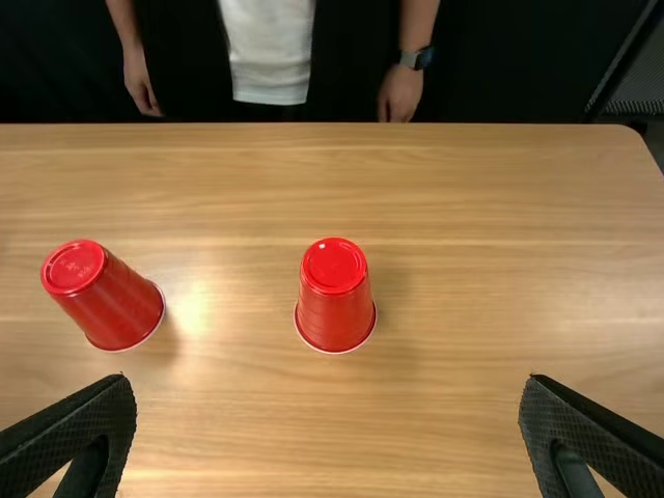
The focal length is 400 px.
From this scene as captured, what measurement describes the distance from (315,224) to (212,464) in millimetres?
306

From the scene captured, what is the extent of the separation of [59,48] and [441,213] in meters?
0.748

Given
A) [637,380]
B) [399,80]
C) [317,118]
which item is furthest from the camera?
[317,118]

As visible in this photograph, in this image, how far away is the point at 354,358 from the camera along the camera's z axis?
446 millimetres

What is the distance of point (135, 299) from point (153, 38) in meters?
0.436

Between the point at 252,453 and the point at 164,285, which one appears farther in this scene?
the point at 164,285

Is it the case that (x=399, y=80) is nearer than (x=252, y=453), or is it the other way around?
(x=252, y=453)

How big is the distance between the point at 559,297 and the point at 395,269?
197mm

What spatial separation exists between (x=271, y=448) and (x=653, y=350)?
427 mm

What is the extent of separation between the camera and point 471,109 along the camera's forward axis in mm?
851

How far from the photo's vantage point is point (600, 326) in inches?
17.98

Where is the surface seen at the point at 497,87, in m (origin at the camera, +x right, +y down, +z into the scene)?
(0.349, -0.332, 0.811)

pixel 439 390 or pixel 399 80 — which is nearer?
pixel 439 390

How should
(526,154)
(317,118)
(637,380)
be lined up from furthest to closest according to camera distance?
(317,118) → (526,154) → (637,380)

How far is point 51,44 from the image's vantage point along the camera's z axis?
0.730 meters

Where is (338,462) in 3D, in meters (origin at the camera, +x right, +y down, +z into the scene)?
(0.013, 0.207, 0.391)

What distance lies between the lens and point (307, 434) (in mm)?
406

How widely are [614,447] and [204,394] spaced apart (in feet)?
1.389

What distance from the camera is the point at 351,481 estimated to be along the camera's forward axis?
38.2 cm

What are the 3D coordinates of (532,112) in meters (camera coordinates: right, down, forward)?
(0.448, -0.299, 0.862)

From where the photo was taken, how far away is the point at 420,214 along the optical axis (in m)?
0.549

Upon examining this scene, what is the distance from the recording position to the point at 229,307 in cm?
48.4

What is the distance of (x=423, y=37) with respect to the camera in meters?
0.617
